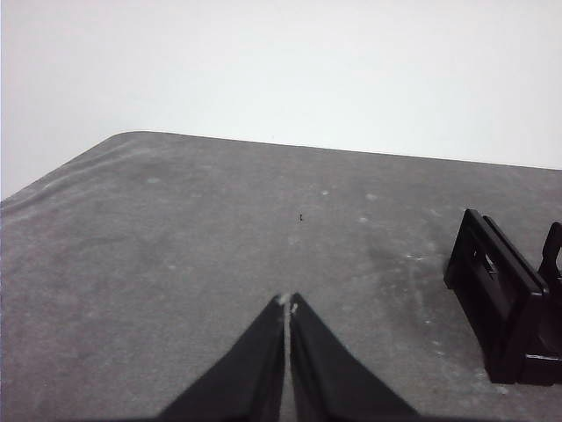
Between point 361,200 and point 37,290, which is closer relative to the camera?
point 37,290

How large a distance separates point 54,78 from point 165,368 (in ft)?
2.123

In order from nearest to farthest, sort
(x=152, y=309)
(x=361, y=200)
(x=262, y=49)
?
1. (x=152, y=309)
2. (x=361, y=200)
3. (x=262, y=49)

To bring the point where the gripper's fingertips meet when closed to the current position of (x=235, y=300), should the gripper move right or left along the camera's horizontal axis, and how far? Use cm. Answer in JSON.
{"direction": "left", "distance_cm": 4.6}

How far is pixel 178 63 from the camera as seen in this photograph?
2.282 ft

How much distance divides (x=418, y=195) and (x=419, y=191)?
0.017m

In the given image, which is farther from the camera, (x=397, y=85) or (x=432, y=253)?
(x=397, y=85)

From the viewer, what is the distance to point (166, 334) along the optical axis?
30.5 cm

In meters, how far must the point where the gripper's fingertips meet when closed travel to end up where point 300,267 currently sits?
0.272

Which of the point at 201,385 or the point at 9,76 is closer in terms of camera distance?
the point at 201,385

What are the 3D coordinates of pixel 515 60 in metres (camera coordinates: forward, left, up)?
(0.650, -0.369, 0.246)

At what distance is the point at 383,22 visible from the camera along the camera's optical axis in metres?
0.643

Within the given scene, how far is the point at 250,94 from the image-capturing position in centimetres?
71.2

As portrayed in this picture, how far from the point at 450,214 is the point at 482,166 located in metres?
0.242

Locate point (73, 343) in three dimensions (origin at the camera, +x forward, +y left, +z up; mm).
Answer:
(292, 156, -96)

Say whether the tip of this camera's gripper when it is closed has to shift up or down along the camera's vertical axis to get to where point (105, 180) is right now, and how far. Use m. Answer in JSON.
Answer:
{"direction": "up", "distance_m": 0.072}

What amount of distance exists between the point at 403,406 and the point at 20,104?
2.848 ft

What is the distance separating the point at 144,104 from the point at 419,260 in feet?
1.848

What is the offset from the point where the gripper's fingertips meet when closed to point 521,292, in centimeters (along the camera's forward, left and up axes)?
(13.8, -15.1, -2.3)

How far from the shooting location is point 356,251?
0.429 m

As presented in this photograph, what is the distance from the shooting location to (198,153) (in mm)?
676

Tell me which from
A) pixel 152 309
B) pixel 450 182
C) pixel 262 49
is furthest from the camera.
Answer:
pixel 262 49

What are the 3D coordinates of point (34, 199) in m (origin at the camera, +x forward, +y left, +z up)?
(0.488, 0.308, 0.015)

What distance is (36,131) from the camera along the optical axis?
29.73 inches

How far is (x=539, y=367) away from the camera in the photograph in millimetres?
280

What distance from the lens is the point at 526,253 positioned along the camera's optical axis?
0.447 m

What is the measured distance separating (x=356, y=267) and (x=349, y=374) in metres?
0.328
